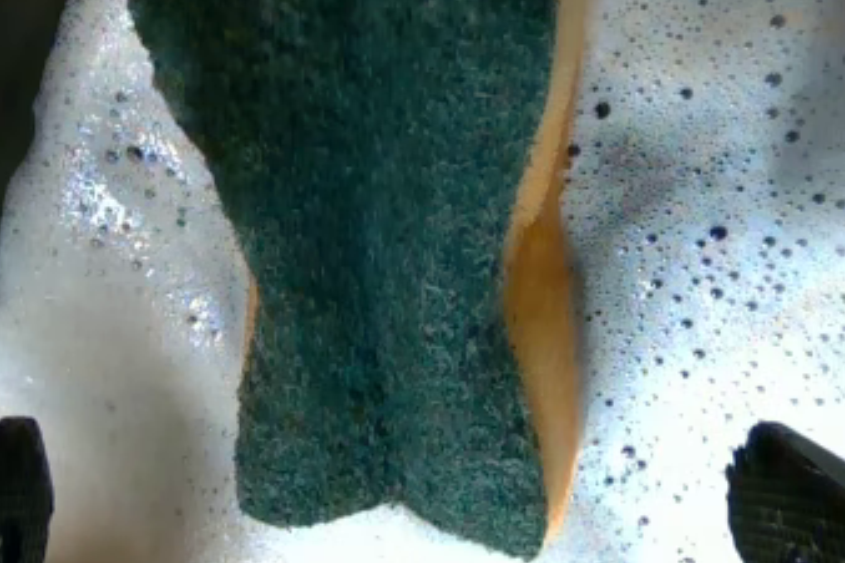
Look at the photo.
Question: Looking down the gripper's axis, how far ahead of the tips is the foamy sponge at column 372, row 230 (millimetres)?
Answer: About 22 mm.

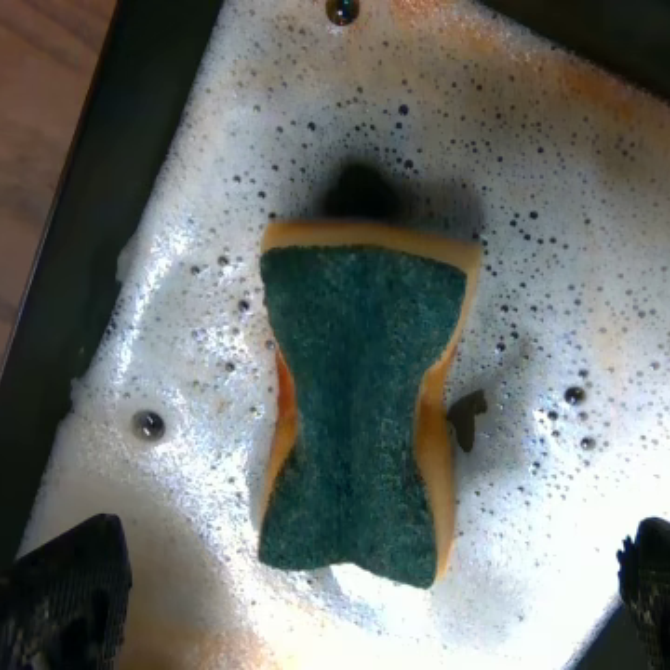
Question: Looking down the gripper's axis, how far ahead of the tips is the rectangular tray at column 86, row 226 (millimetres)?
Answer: About 80 mm.

